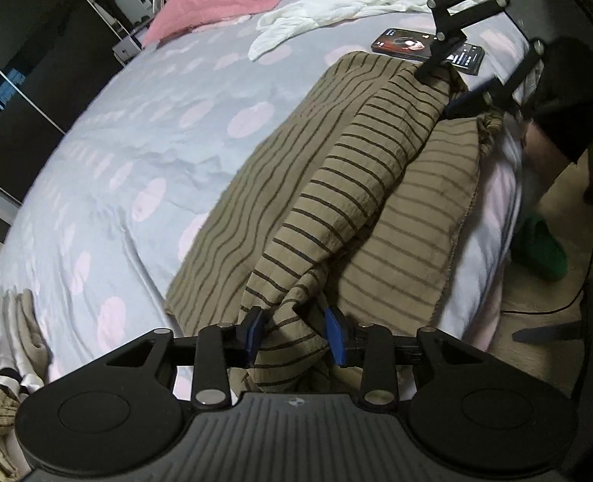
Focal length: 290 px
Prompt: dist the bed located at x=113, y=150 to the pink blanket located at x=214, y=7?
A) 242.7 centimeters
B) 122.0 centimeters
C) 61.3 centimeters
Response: C

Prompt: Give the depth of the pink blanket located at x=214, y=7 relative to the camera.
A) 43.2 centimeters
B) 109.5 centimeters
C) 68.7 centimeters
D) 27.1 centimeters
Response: C

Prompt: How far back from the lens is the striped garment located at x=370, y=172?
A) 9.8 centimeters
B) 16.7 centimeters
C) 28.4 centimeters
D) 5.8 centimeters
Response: B

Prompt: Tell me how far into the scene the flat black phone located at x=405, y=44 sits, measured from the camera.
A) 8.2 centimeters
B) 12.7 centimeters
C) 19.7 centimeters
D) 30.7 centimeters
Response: D

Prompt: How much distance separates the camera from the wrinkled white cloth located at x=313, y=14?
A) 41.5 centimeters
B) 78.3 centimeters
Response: A

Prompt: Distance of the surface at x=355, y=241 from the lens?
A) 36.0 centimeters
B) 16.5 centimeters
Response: B

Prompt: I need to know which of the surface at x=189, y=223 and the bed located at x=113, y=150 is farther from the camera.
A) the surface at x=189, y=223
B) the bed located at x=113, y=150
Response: B

